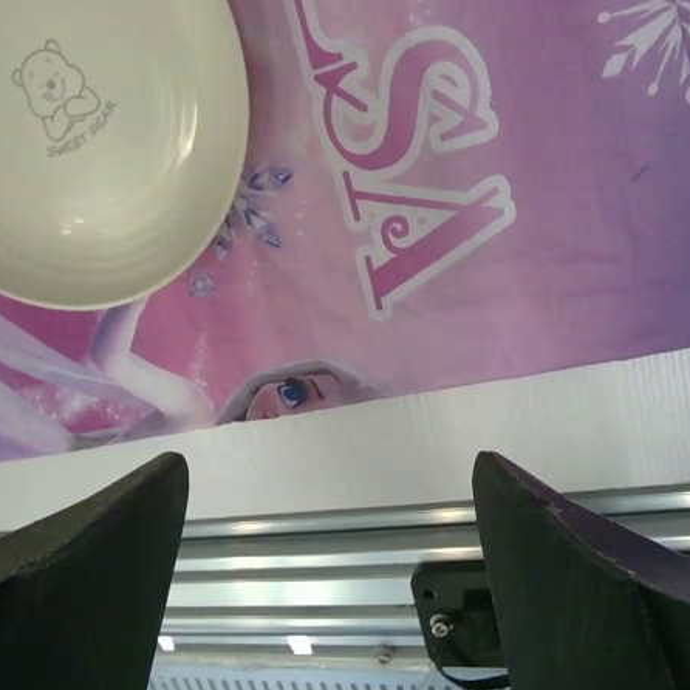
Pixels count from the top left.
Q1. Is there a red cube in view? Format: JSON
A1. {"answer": false}

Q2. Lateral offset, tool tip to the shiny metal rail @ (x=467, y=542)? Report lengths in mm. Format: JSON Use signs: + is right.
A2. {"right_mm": 75}

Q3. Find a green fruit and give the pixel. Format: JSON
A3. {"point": null}

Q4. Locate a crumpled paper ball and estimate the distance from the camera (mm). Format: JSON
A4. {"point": null, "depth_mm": null}

